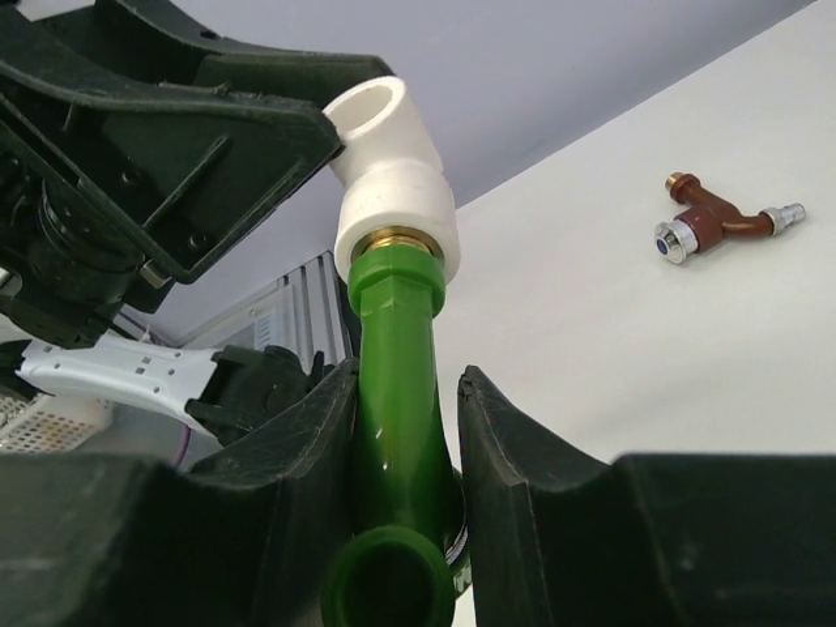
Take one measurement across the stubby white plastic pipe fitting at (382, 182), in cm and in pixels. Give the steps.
Real size ≈ 3.0 cm
Edge pixels: (344, 185), (444, 178)
Apparent size = sqrt((444 - 344)^2 + (185 - 178)^2) = 100 px
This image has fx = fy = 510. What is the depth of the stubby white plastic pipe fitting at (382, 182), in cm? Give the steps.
Distance = focal length * real size / apparent size = 510 * 3.0 / 100 = 15.3 cm
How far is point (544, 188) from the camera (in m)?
0.590
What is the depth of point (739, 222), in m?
0.416
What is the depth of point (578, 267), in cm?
49.8
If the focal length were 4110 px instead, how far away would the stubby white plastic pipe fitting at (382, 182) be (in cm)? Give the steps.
Distance = focal length * real size / apparent size = 4110 * 3.0 / 100 = 123.3 cm
